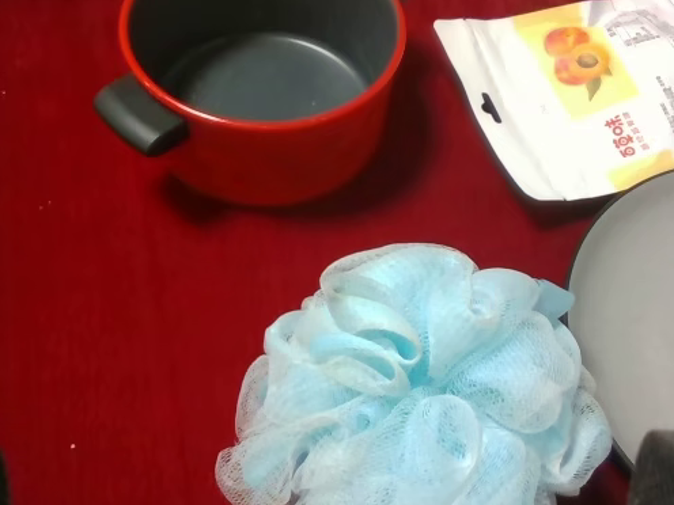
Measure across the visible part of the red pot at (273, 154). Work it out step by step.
Physical size ~ 14.1 cm
Edge pixels: (109, 84), (393, 84)
Apparent size = 393 - 109 = 284 px
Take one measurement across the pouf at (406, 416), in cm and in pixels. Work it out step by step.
Physical size ~ 12.6 cm
Edge pixels: (253, 363), (588, 479)
Apparent size = sqrt((588 - 253)**2 + (479 - 363)**2) = 355 px
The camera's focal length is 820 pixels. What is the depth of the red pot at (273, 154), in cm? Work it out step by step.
Depth = focal length * physical size / apparent size = 820 * 14.1 / 284 = 40.7 cm
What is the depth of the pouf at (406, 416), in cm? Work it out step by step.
Depth = focal length * physical size / apparent size = 820 * 12.6 / 355 = 29.1 cm
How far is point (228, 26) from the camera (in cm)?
49.5
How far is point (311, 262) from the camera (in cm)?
43.7
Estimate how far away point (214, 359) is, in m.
0.403
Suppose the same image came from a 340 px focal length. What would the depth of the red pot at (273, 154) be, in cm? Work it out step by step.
Depth = focal length * physical size / apparent size = 340 * 14.1 / 284 = 16.9 cm
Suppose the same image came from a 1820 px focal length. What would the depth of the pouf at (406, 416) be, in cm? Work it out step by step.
Depth = focal length * physical size / apparent size = 1820 * 12.6 / 355 = 64.6 cm
